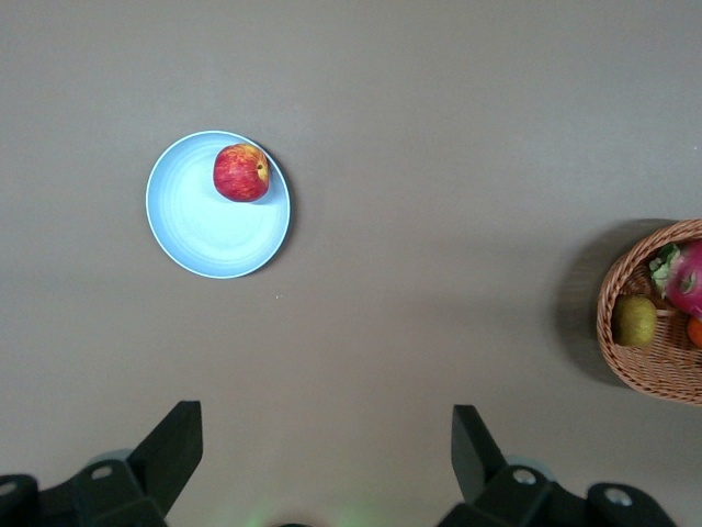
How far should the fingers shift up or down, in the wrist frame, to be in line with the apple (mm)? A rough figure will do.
up: 144 millimetres
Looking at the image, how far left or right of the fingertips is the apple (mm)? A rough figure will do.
left: 130 millimetres
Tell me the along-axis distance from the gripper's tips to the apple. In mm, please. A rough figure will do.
roughly 365 millimetres
